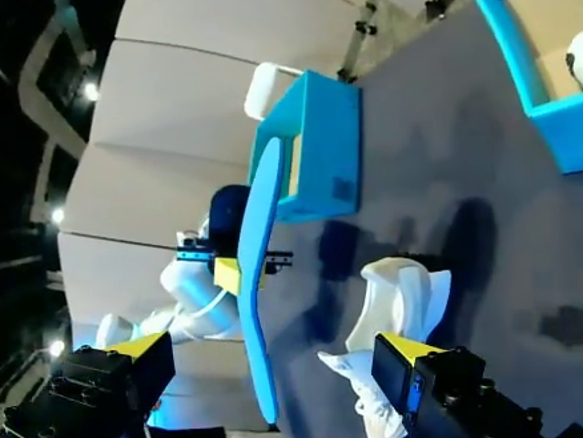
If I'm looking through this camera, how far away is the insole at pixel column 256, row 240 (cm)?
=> 20
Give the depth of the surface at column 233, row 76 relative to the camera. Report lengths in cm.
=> 186
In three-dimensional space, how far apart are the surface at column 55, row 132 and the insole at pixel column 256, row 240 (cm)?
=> 577
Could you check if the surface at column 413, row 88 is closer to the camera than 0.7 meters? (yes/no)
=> yes
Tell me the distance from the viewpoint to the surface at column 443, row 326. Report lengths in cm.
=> 33
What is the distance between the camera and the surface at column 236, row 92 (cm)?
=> 190
